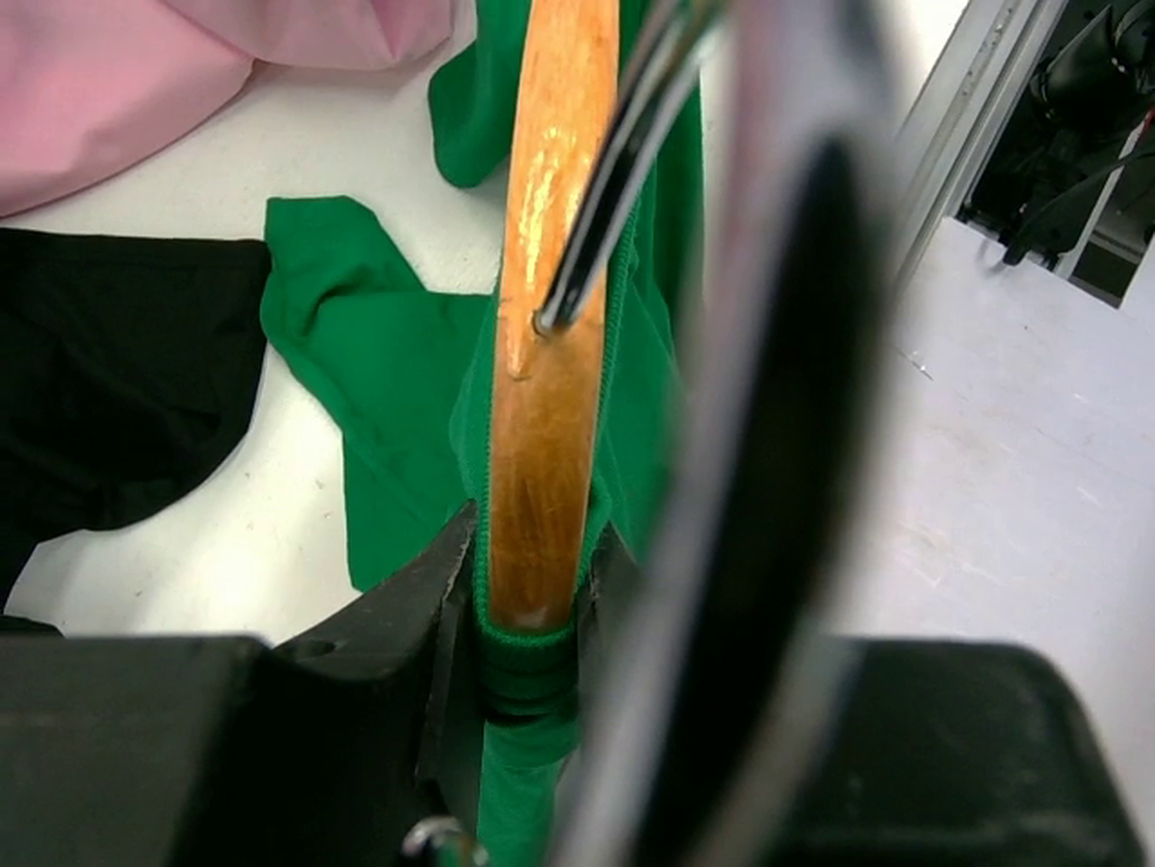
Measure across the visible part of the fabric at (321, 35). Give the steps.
True size: about 13.4 cm
Edges: (217, 35), (448, 35)
Apparent size = 448 - 217 = 231 px
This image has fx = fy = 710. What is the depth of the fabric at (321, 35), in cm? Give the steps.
Depth = focal length * true size / apparent size = 710 * 13.4 / 231 = 41.2 cm
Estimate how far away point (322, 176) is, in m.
0.449
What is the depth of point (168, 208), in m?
0.448
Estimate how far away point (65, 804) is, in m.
0.030
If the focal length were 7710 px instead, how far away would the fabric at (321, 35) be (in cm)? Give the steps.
Depth = focal length * true size / apparent size = 7710 * 13.4 / 231 = 447.2 cm
